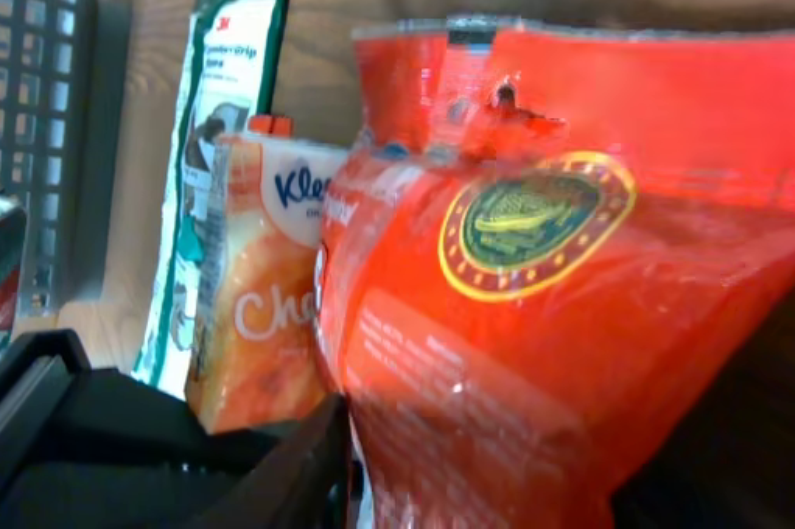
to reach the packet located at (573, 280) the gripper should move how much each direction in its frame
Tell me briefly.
You'd move 1.9 centimeters right, 3.7 centimeters up and 0.8 centimeters back.

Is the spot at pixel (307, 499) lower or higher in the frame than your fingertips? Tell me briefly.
In the frame, the spot at pixel (307, 499) appears lower than the fingertips.

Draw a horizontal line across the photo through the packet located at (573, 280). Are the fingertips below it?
Yes.

